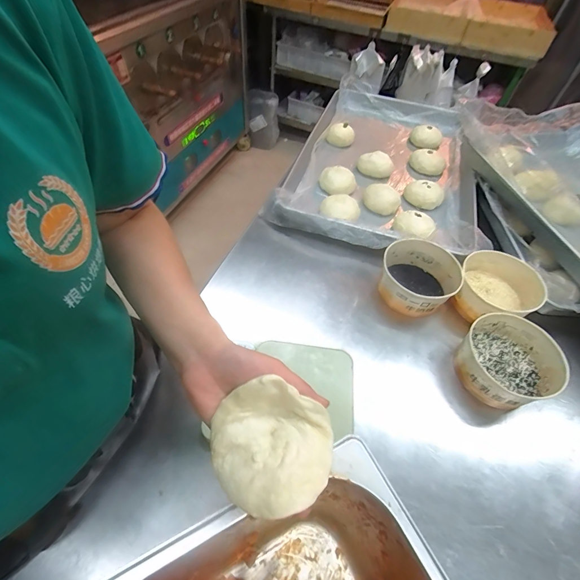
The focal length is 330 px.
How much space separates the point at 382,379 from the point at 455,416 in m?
0.114

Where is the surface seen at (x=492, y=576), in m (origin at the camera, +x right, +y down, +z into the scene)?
(0.225, 0.318, 0.362)

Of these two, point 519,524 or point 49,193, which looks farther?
point 519,524

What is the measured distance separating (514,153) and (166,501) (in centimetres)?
96.3

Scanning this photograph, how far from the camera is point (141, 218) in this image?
1.200 feet

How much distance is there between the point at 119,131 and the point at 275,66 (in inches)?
100.14

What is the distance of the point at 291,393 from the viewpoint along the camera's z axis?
27.3cm

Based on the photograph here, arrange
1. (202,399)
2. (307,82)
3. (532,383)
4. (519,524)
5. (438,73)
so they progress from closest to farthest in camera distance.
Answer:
(202,399)
(519,524)
(532,383)
(438,73)
(307,82)

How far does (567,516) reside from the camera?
408mm

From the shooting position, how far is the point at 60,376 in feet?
0.724

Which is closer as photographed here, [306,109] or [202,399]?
[202,399]

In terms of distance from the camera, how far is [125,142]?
277mm

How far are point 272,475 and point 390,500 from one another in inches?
4.10

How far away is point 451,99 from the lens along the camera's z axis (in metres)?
2.007

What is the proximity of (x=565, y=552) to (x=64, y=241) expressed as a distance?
60.1 cm

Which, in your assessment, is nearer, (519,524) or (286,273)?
(519,524)

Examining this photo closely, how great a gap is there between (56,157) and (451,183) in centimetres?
86.6

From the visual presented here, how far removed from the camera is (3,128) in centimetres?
16.9

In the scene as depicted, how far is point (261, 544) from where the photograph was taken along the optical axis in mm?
354

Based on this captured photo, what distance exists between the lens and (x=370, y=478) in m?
0.279

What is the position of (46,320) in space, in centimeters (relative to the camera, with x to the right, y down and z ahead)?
(-14.4, 1.8, 19.3)

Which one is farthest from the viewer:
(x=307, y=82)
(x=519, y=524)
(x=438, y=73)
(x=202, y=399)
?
(x=307, y=82)

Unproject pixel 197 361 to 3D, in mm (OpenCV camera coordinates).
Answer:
(-81, 63, 287)
